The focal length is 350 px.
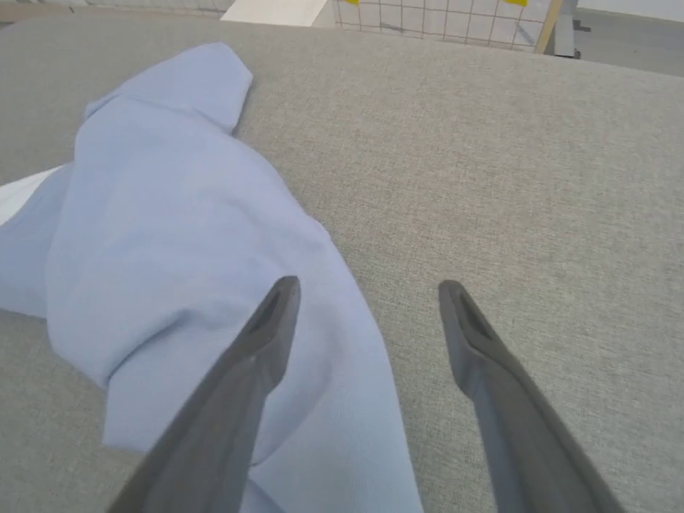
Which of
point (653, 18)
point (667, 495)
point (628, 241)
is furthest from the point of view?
point (653, 18)

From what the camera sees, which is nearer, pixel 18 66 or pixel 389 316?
pixel 389 316

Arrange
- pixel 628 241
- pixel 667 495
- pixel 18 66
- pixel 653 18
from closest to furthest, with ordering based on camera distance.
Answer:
pixel 667 495
pixel 628 241
pixel 18 66
pixel 653 18

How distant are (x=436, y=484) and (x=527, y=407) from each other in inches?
4.79

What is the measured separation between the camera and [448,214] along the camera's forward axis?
21.8 centimetres

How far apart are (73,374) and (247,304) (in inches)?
5.32

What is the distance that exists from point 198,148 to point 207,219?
44 mm

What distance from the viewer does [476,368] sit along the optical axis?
0.080m

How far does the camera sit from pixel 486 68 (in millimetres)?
285

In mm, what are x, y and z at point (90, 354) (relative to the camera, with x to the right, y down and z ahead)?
(-111, 43, 158)

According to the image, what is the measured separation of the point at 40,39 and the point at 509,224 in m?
0.532

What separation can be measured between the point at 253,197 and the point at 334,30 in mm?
235

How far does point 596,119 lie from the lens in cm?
24.4

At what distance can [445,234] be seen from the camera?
21.2cm

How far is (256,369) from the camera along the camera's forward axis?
77 mm

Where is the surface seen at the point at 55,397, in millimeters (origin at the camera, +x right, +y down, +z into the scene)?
(-167, 82, 206)

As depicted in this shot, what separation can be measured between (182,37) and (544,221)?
373 millimetres

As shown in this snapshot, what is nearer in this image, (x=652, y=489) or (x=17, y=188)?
(x=652, y=489)

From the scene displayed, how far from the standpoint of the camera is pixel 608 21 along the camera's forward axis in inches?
29.61

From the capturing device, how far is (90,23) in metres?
0.395

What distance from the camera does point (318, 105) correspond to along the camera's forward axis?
276 millimetres

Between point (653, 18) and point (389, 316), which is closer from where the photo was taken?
point (389, 316)

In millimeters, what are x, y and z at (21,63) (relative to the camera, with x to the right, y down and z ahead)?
(-342, -206, 372)
